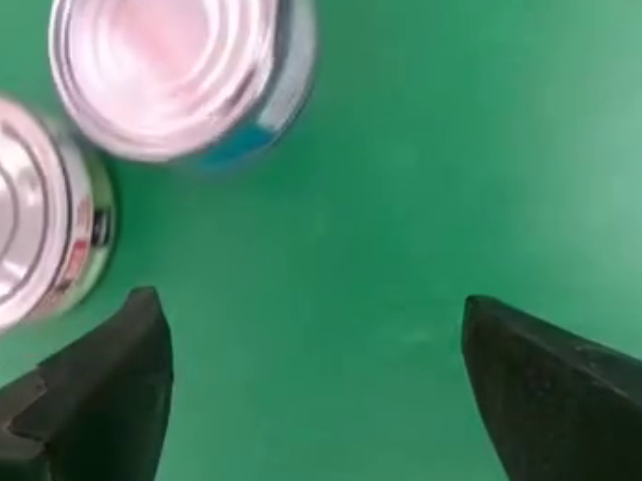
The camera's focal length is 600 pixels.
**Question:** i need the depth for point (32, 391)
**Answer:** 66 mm.

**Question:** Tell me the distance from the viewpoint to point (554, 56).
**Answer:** 180 mm.

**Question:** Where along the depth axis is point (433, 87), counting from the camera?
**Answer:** 189 mm.

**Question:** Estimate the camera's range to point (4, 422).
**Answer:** 59 mm.

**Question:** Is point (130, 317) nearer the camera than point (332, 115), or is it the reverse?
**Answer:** Point (130, 317).

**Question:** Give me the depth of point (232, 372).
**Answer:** 205 mm.

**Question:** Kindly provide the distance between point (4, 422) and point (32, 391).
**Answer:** 7 mm.

